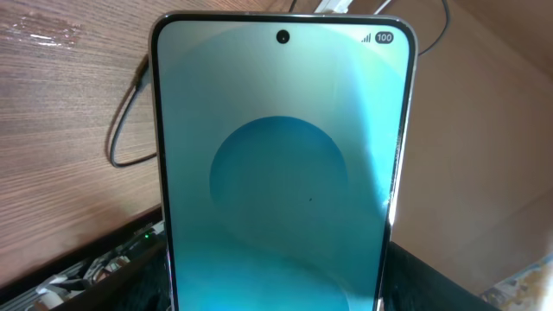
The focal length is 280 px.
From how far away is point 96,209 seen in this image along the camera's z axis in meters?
0.367

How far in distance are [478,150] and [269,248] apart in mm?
873

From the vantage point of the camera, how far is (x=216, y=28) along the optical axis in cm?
7.1

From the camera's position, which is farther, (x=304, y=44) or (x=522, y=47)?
(x=522, y=47)

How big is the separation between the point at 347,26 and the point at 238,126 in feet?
0.127

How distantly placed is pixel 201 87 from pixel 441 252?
99.4 cm

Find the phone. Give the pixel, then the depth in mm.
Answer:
[276,174], 81 mm

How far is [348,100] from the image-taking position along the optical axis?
0.248 feet

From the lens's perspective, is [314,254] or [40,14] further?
[40,14]

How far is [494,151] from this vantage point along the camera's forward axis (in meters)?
0.748

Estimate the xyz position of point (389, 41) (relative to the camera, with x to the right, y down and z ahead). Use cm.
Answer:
(2.9, -2.9, 7.2)

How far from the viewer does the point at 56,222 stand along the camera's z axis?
317mm

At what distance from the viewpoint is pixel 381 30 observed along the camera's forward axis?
0.071 meters

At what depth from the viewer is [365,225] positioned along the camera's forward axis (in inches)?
3.37

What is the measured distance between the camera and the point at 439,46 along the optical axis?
0.739m

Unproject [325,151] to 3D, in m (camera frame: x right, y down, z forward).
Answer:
(0.014, -0.001, 0.079)

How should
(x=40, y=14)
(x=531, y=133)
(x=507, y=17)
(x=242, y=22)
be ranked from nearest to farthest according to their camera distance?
1. (x=242, y=22)
2. (x=40, y=14)
3. (x=507, y=17)
4. (x=531, y=133)

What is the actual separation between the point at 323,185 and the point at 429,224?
0.911m
